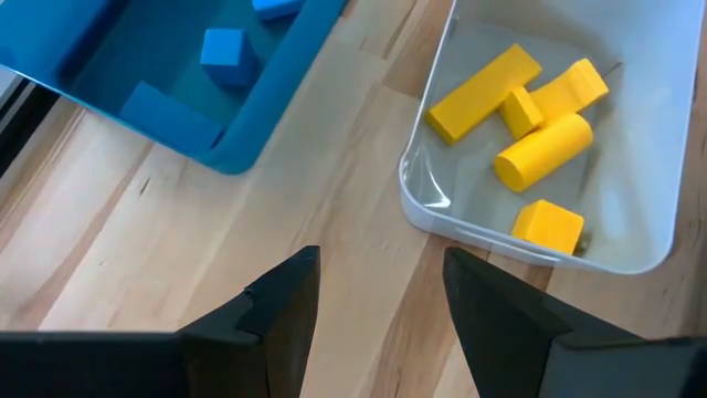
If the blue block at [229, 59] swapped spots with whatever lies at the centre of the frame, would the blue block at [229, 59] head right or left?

Right

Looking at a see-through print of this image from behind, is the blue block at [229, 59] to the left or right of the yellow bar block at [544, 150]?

Right

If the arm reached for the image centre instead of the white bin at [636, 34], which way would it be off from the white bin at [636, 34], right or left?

Left

